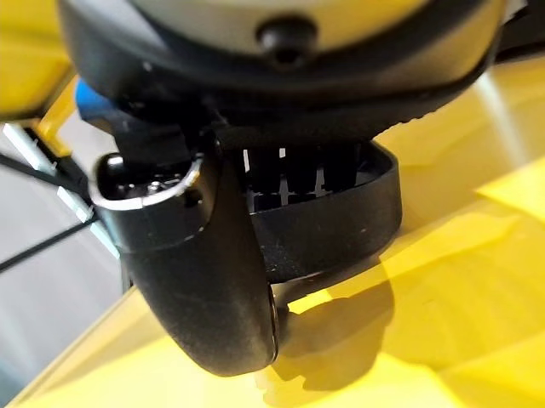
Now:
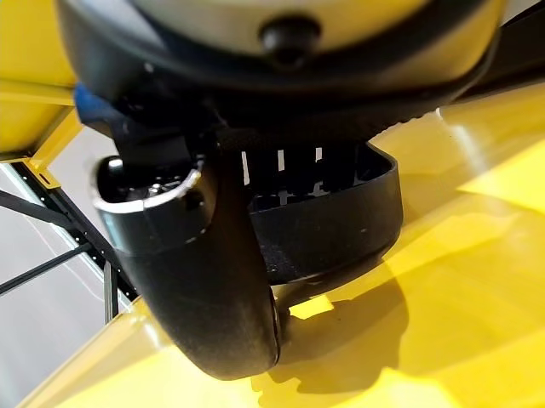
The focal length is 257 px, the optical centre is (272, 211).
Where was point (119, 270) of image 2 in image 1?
hidden
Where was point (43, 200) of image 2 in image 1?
[55, 164]
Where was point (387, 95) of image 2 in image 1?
on the gripper
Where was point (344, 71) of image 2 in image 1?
on the gripper
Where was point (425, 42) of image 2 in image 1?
on the gripper
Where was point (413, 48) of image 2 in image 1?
on the gripper
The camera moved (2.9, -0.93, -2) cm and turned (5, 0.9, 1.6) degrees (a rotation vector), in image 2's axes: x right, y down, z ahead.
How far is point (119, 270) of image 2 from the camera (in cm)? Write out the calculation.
Same point in image 1: hidden, so can't triangulate
Depth by eye ≈ 59.7 cm
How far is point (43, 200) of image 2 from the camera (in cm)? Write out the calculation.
Same point in image 1: (55, 164)
Lens distortion: small
Corrected for the turn = (55, 164) rotated by (-5, -0.9, -1.6) degrees = (50, 193)
Disparity in x = 50 − 43 = 7 px, too small to triangulate
Depth by eye ≈ 54.2 cm
